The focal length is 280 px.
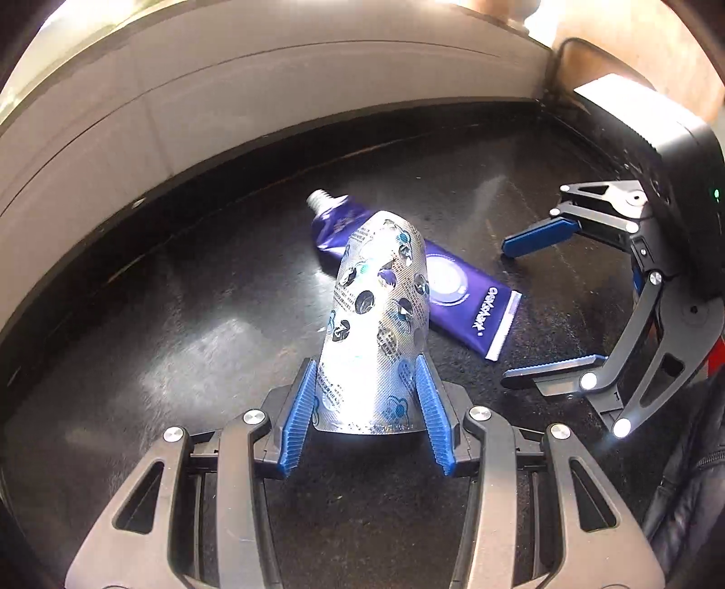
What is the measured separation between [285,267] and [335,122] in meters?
0.141

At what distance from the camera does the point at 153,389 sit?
12.0cm

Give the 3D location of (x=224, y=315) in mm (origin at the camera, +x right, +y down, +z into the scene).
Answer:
(-82, 13, 149)

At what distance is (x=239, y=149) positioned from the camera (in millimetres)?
180

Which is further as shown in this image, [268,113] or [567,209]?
[268,113]

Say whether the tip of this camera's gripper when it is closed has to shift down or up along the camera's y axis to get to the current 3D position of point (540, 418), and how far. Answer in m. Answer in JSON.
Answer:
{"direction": "down", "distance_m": 0.036}

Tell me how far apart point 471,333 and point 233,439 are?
0.129m

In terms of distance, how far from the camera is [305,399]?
3.74 inches

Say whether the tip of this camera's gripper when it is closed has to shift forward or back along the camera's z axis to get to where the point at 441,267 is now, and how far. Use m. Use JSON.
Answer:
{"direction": "forward", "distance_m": 0.033}

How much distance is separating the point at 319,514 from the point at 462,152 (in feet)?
1.113

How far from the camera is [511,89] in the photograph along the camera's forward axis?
1.091 feet

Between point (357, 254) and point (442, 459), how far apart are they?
0.314 ft

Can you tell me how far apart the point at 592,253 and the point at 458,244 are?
15.7 cm

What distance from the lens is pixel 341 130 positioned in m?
0.219

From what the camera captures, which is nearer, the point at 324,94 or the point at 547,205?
the point at 324,94

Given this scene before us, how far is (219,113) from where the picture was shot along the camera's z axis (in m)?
0.151

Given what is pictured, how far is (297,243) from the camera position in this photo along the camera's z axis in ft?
0.593

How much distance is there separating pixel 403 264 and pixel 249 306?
0.092 metres

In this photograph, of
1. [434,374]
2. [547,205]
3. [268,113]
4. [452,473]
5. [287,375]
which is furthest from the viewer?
[547,205]

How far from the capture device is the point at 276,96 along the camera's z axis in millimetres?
170

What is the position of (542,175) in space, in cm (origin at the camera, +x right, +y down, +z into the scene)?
(22.0, -14.6, 26.9)

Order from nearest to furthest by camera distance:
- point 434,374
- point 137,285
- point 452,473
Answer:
1. point 452,473
2. point 434,374
3. point 137,285

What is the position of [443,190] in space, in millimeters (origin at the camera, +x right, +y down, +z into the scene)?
(70, -90, 224)

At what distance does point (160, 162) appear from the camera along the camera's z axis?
146 mm

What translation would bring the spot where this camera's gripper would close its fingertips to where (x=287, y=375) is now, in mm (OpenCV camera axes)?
(-38, 7, 3)

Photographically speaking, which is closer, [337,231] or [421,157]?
[337,231]

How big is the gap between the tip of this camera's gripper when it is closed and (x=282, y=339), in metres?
0.046
